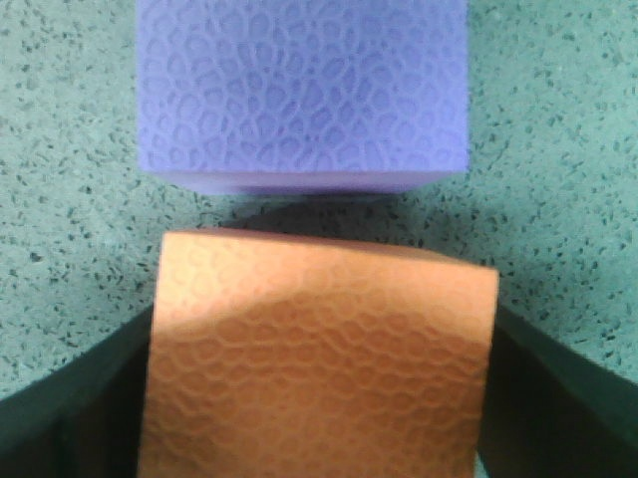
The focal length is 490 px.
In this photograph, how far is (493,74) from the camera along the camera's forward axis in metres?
0.152

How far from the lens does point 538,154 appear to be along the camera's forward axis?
0.151 meters

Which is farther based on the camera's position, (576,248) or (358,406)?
(576,248)

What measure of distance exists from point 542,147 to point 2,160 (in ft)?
0.533

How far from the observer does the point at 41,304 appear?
145 millimetres

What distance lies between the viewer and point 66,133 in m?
0.146

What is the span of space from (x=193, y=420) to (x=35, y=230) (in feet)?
0.311

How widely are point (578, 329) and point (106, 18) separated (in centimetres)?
17.1

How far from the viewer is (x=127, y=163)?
0.482ft

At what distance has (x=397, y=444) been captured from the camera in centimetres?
8.3

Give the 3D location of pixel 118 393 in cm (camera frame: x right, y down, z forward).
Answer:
(-3.2, 2.8, 7.8)

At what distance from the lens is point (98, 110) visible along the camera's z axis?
0.147 metres

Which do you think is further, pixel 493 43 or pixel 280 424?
pixel 493 43

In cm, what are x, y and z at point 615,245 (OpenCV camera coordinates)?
(9.1, 0.9, 15.1)

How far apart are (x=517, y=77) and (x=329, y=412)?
119mm

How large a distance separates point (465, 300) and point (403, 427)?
0.080 ft

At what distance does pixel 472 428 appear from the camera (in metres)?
0.085

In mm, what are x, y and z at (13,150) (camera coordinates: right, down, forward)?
(-91, -20, 146)

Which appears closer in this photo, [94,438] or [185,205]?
[94,438]

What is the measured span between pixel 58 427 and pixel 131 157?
9.7 centimetres

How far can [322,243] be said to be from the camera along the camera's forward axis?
94 millimetres
